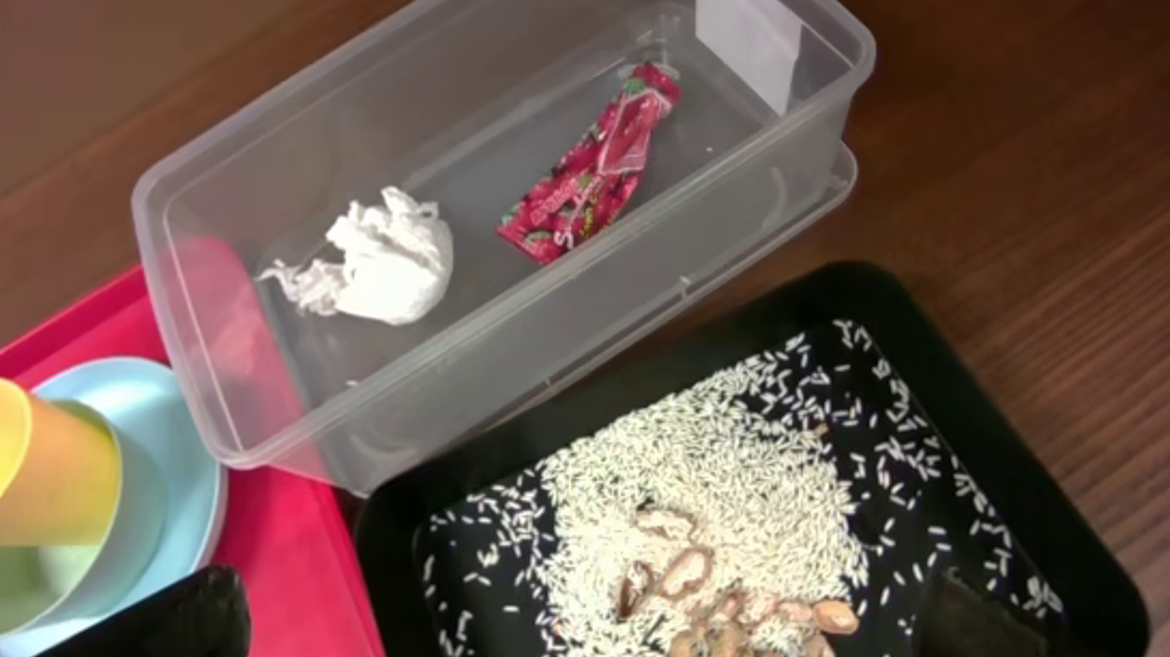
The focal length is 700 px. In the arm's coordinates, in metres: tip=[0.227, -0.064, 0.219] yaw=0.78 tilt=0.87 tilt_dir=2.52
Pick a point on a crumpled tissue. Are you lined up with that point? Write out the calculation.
Crumpled tissue: pixel (376, 260)
Spot straight below the gripper: (684, 644)
Offset right in the image ≈ -0.147 m
Offset up in the image ≈ 0.183 m
Image right, in the arm's axes = (cos(yaw), sin(yaw)) = (cos(0.78), sin(0.78)) = (0.711, 0.703)
Image up, in the arm's axes = (-sin(yaw), cos(yaw)) = (-0.703, 0.711)
Move = offset right × image right + offset up × image up = -0.147 × (0.711, 0.703) + 0.183 × (-0.703, 0.711) = (-0.233, 0.027) m
New position = tip + move = (0.227, -0.064) + (-0.233, 0.027) = (-0.006, -0.037) m
Length of the move = √((-0.233)² + 0.027²) = 0.235 m
Lined up (within 0.02 m)? 0.235 ≥ 0.02, so no
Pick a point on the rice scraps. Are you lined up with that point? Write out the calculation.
Rice scraps: pixel (694, 497)
Spot straight below the gripper: (684, 644)
Offset right in the image ≈ 0.007 m
Offset up in the image ≈ 0.063 m
Image right, in the arm's axes = (cos(yaw), sin(yaw)) = (cos(0.78), sin(0.78)) = (0.711, 0.703)
Image up, in the arm's axes = (-sin(yaw), cos(yaw)) = (-0.703, 0.711)
Move = offset right × image right + offset up × image up = 0.007 × (0.711, 0.703) + 0.063 × (-0.703, 0.711) = (-0.039, 0.050) m
New position = tip + move = (0.227, -0.064) + (-0.039, 0.050) = (0.188, -0.014) m
Length of the move = √((-0.039)² + 0.050²) = 0.063 m
Lined up (within 0.02 m)? 0.063 ≥ 0.02, so no
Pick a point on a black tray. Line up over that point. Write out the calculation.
Black tray: pixel (1070, 552)
Spot straight below the gripper: (684, 644)
Offset right in the image ≈ 0.150 m
Offset up in the image ≈ 0.032 m
Image right, in the arm's axes = (cos(yaw), sin(yaw)) = (cos(0.78), sin(0.78)) = (0.711, 0.703)
Image up, in the arm's axes = (-sin(yaw), cos(yaw)) = (-0.703, 0.711)
Move = offset right × image right + offset up × image up = 0.150 × (0.711, 0.703) + 0.032 × (-0.703, 0.711) = (0.084, 0.128) m
New position = tip + move = (0.227, -0.064) + (0.084, 0.128) = (0.311, 0.064) m
Length of the move = √(0.084² + 0.128²) = 0.153 m
Lined up to begin with (within 0.02 m)? 0.153 ≥ 0.02, so no
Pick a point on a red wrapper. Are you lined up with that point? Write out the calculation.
Red wrapper: pixel (591, 159)
Spot straight below the gripper: (684, 644)
Offset right in the image ≈ -0.037 m
Offset up in the image ≈ 0.247 m
Image right, in the arm's axes = (cos(yaw), sin(yaw)) = (cos(0.78), sin(0.78)) = (0.711, 0.703)
Image up, in the arm's axes = (-sin(yaw), cos(yaw)) = (-0.703, 0.711)
Move = offset right × image right + offset up × image up = -0.037 × (0.711, 0.703) + 0.247 × (-0.703, 0.711) = (-0.200, 0.150) m
New position = tip + move = (0.227, -0.064) + (-0.200, 0.150) = (0.027, 0.086) m
Length of the move = √((-0.200)² + 0.150²) = 0.250 m
Lined up (within 0.02 m)? 0.250 ≥ 0.02, so no
